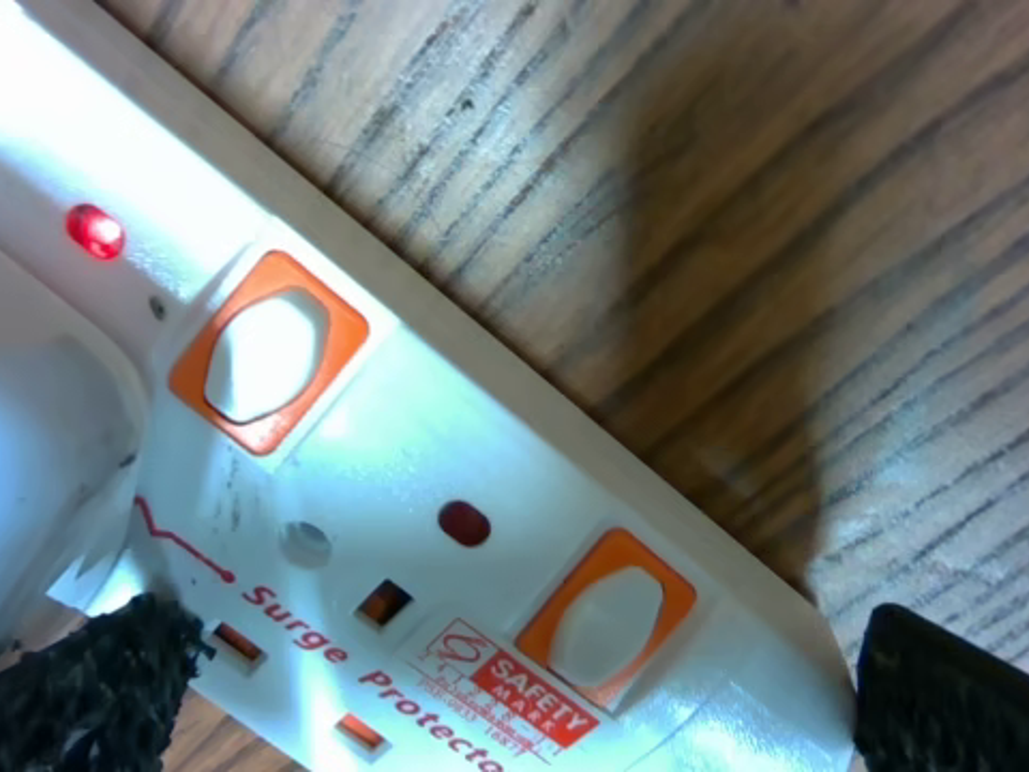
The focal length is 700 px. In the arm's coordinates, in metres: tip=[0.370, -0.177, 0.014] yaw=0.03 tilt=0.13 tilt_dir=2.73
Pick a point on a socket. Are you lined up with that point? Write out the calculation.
Socket: pixel (485, 535)
Where the gripper would land: (522, 638)
Gap right in the image ≈ -0.005 m
Gap up in the image ≈ 0.018 m
Image right, in the arm's axes = (cos(yaw), sin(yaw)) = (cos(0.03), sin(0.03)) = (1.000, 0.030)
Image up, in the arm's axes = (-sin(yaw), cos(yaw)) = (-0.030, 1.000)
Move = gap right × image right + gap up × image up = -0.005 × (1.000, 0.030) + 0.018 × (-0.030, 1.000) = (-0.006, 0.018) m
Goal = tip + move = (0.370, -0.177) + (-0.006, 0.018) = (0.364, -0.159) m
Length of the move = √((-0.006)² + 0.018²) = 0.019 m
Lined up (within 0.02 m)? 0.019 < 0.02, so yes
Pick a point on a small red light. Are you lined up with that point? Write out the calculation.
Small red light: pixel (97, 228)
Where the gripper would land: (522, 638)
Gap right in the image ≈ -0.049 m
Gap up in the image ≈ 0.055 m
Image right, in the arm's axes = (cos(yaw), sin(yaw)) = (cos(0.03), sin(0.03)) = (1.000, 0.030)
Image up, in the arm's axes = (-sin(yaw), cos(yaw)) = (-0.030, 1.000)
Move = gap right × image right + gap up × image up = -0.049 × (1.000, 0.030) + 0.055 × (-0.030, 1.000) = (-0.051, 0.054) m
Goal = tip + move = (0.370, -0.177) + (-0.051, 0.054) = (0.319, -0.123) m
Length of the move = √((-0.051)² + 0.054²) = 0.074 m
Lined up (within 0.02 m)? 0.074 ≥ 0.02, so no
